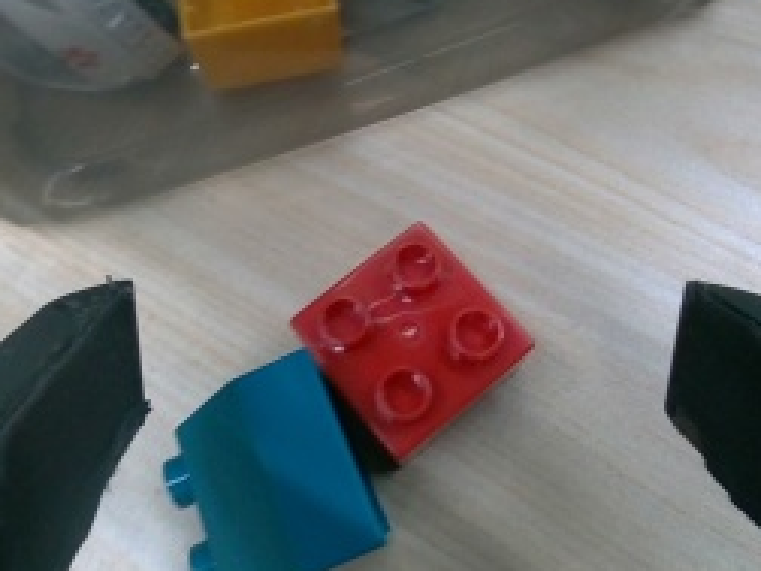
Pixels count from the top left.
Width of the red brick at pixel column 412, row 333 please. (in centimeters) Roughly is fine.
Maybe 3cm.
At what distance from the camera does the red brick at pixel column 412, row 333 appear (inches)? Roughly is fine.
About 5in.
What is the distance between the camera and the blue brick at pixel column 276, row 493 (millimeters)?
97mm or so.
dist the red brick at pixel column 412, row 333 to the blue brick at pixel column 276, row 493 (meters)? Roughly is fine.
roughly 0.04m
